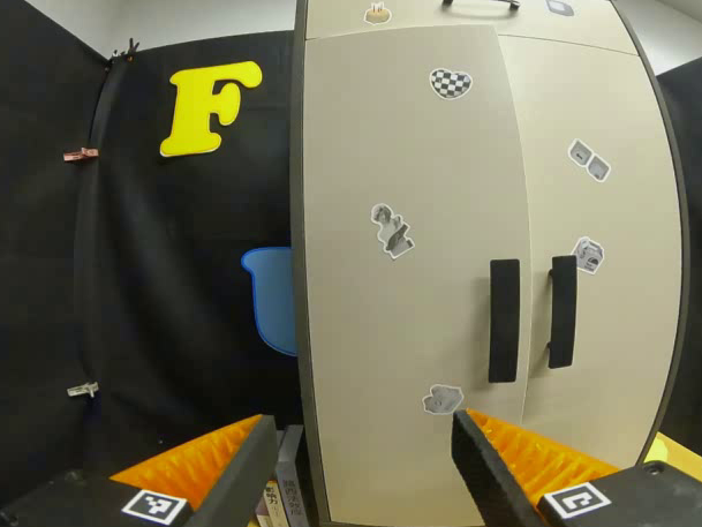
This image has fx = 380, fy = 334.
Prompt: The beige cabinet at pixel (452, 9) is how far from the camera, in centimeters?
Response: 12

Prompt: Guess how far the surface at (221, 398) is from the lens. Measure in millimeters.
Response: 331

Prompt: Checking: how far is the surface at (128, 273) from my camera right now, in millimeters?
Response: 332

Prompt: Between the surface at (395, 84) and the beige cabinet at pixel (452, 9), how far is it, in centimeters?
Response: 6

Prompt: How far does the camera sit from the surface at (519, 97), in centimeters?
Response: 12

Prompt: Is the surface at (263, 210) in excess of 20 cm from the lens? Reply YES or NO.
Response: YES

